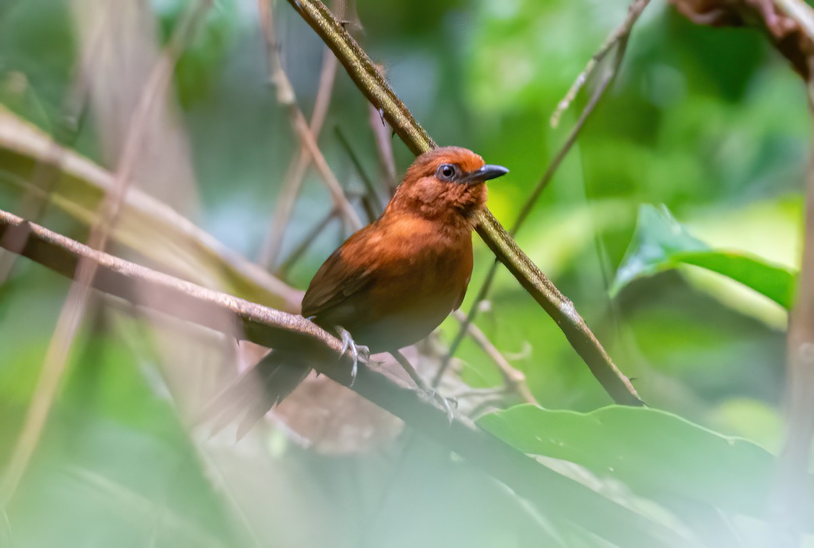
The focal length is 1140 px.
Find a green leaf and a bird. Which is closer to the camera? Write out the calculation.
Green leaf: at (646, 454), depth ~ 34.1 cm
Bird: at (391, 274), depth ~ 43.8 cm
Compare the depths: 34.1 < 43.8
Closer to the camera: green leaf
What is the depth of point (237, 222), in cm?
51.1
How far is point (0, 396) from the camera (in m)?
0.437
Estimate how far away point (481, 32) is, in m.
0.540
